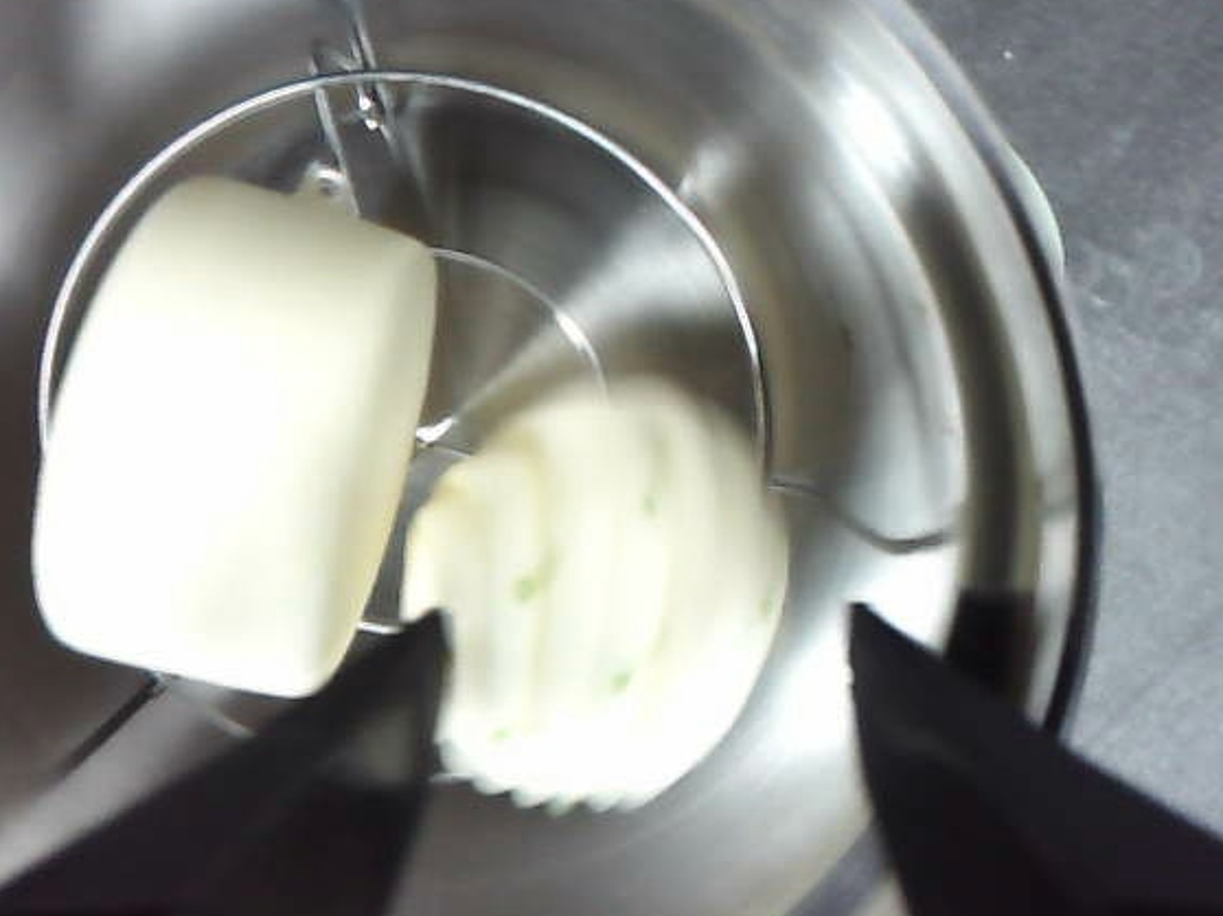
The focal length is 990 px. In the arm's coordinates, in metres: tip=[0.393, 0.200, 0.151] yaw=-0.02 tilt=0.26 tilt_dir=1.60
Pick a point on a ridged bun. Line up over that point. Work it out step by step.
Ridged bun: at (608, 592)
Spot straight below the gripper: (652, 639)
Error right in the image: about -0.005 m
Error up in the image: about 0.006 m
Image right, in the arm's axes = (cos(yaw), sin(yaw)) = (cos(-0.02), sin(-0.02)) = (1.000, -0.020)
Image up, in the arm's axes = (-sin(yaw), cos(yaw)) = (0.020, 1.000)
Move = error right * image right + error up * image up = -0.005 * (1.000, -0.020) + 0.006 * (0.020, 1.000) = (-0.005, 0.006) m
Goal = tip + move = (0.393, 0.200) + (-0.005, 0.006) = (0.388, 0.206) m
Distance to move = sqrt((-0.005)^2 + 0.006^2) = 0.008 m
Already lined up (within 0.02 m)? 0.008 < 0.02, so yes
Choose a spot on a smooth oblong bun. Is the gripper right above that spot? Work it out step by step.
Smooth oblong bun: at (220, 461)
Spot straight below the gripper: (652, 639)
Error right in the image: about -0.048 m
Error up in the image: about 0.023 m
Image right, in the arm's axes = (cos(yaw), sin(yaw)) = (cos(-0.02), sin(-0.02)) = (1.000, -0.020)
Image up, in the arm's axes = (-sin(yaw), cos(yaw)) = (0.020, 1.000)
Move = error right * image right + error up * image up = -0.048 * (1.000, -0.020) + 0.023 * (0.020, 1.000) = (-0.048, 0.024) m
Goal = tip + move = (0.393, 0.200) + (-0.048, 0.024) = (0.345, 0.224) m
Distance to move = sqrt((-0.048)^2 + 0.024^2) = 0.054 m
Lined up (within 0.02 m)? 0.054 >= 0.02, so no
